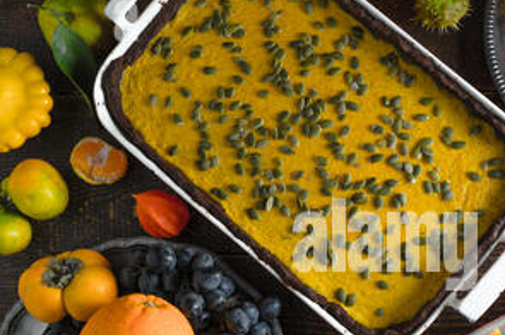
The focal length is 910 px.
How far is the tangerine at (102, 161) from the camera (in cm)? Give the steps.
Opposite edges: (68, 161), (128, 161)
Real size ≈ 4.7 cm
Size in the image = 128 - 68 = 60 px
Distance from the camera = focal length · real size / size in the image = 910 · 4.7 / 60 = 71.3 cm
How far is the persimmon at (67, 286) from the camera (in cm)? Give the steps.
Opposite edges: (17, 286), (117, 286)
Real size ≈ 7.5 cm
Size in the image = 117 - 17 = 100 px
Distance from the camera = focal length · real size / size in the image = 910 · 7.5 / 100 = 68.2 cm
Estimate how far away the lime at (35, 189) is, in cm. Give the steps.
Opposite edges: (2, 189), (68, 189)
Real size ≈ 5.1 cm
Size in the image = 68 - 2 = 66 px
Distance from the camera = focal length · real size / size in the image = 910 · 5.1 / 66 = 70.3 cm
